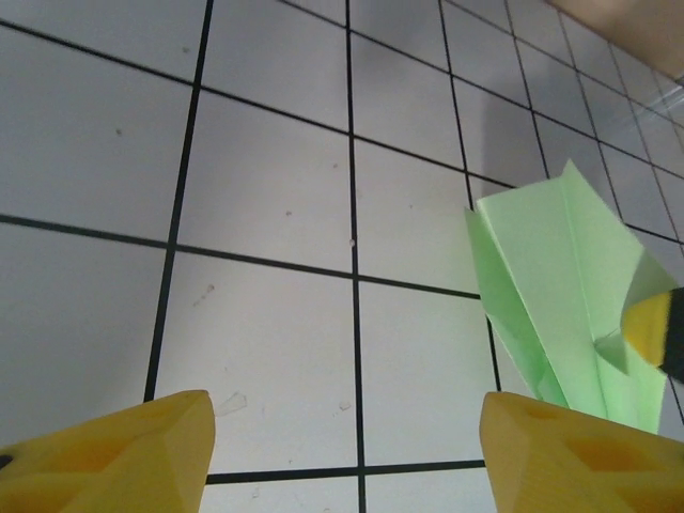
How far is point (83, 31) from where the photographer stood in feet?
0.717

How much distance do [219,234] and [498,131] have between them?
0.873 ft

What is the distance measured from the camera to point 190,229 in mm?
207

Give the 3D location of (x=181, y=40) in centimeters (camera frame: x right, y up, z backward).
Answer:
(-9.3, 12.8, -24.5)

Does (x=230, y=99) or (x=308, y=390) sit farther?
(x=230, y=99)

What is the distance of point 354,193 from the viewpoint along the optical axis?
263 millimetres

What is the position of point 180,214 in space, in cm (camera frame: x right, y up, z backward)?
(-7.9, 2.2, -20.8)

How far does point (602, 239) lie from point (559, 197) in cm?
3.7

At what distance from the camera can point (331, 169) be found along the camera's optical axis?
0.262m

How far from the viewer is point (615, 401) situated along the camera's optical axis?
0.707ft

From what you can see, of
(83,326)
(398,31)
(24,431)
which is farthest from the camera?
(398,31)

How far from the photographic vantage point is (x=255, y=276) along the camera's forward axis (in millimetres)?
214

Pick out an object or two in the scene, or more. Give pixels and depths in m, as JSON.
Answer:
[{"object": "creased paper plane", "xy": [550, 289], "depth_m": 0.243}]

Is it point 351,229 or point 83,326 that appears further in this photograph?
point 351,229

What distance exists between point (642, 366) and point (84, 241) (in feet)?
0.880

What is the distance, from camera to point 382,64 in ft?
1.057

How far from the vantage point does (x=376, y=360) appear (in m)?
0.229

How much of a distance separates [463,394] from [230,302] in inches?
5.70
